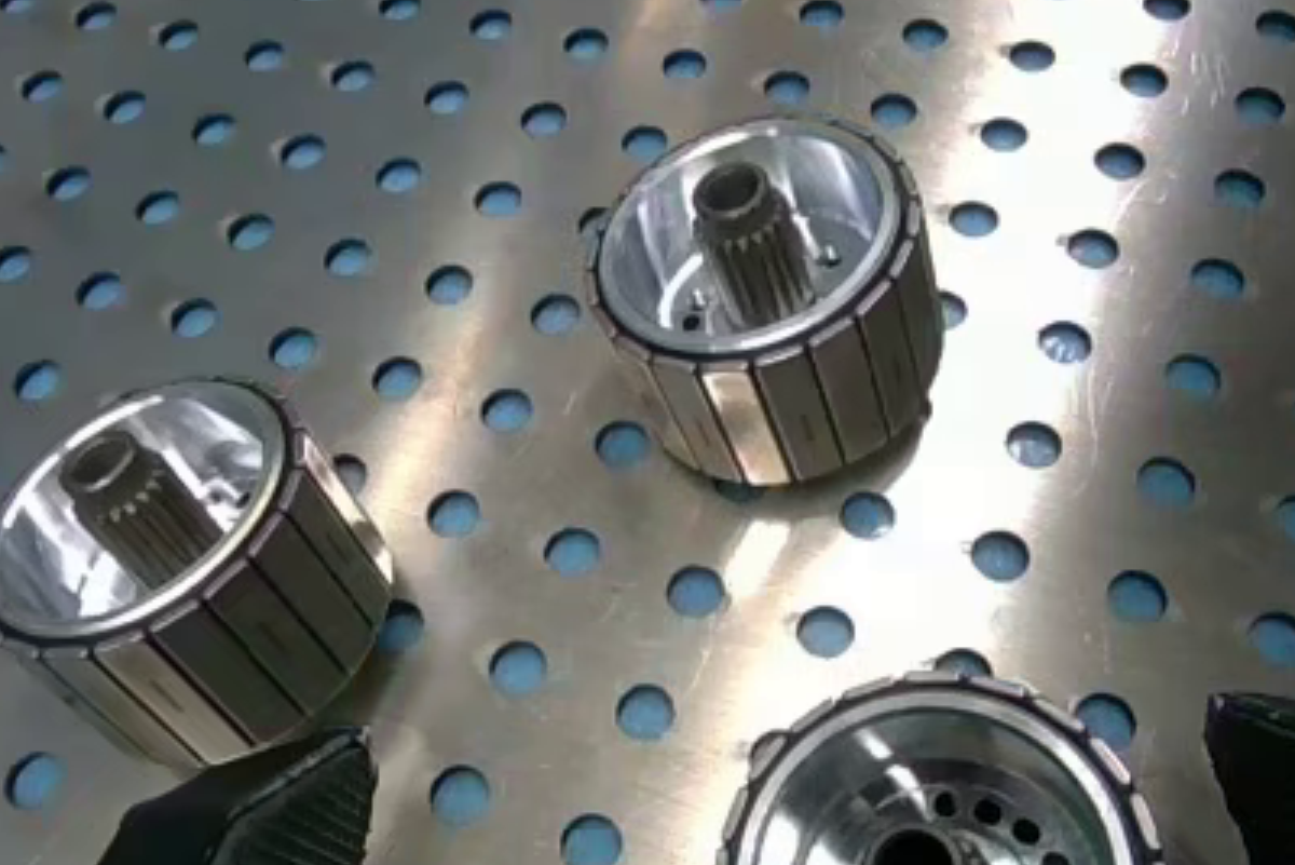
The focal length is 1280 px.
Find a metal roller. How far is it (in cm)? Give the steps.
Location: (186, 568)
Edges: (85, 708), (299, 427)
Apparent span = √((299 - 85)² + (708 - 427)²) = 353 px
Real span ≈ 3.4 cm
Distance = focal length × real span / apparent span = 1280 × 3.4 / 353 = 12.3 cm
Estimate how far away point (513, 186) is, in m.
0.170
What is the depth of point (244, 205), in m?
0.173
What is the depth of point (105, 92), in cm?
18.6
